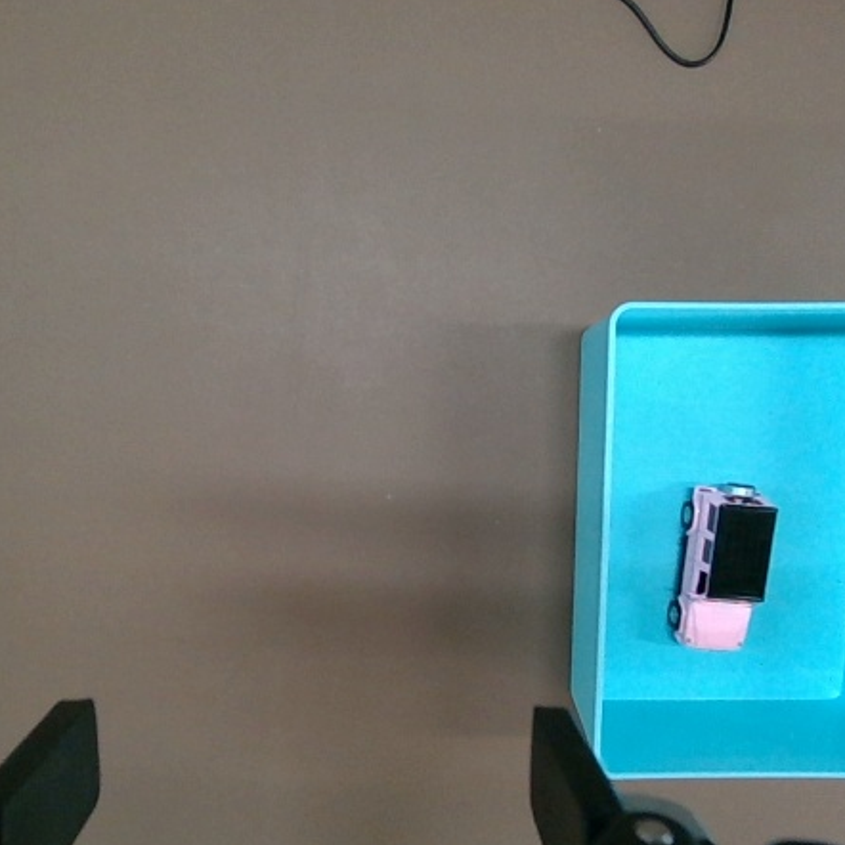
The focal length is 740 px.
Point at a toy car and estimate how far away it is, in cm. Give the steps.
Position in the image: (729, 520)
Opposite edges: (709, 648), (733, 483)
Size in pixels = √((733 - 709)² + (648 - 483)²) = 167 px
Physical size ≈ 12.5 cm
Distance = focal length · physical size / size in pixels = 740 · 12.5 / 167 = 55.4 cm
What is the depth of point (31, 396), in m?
0.58
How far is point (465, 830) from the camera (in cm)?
60.7
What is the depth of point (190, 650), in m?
0.59
